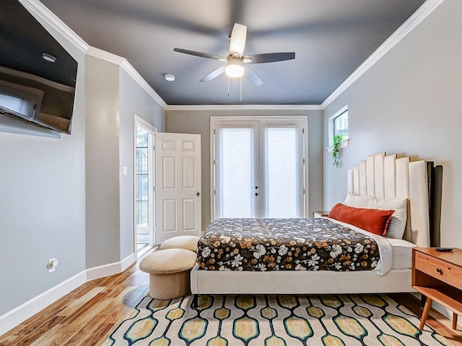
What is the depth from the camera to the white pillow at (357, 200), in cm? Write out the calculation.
Edge pixels: (345, 199), (368, 202)
Real size across the view ≈ 29.3 cm
Apparent size = √((368 - 345)² + (202 - 199)²) = 23 px
Focal length ≈ 240 px
Depth = focal length · real size / apparent size = 240 · 29.3 / 23 = 305.7 cm
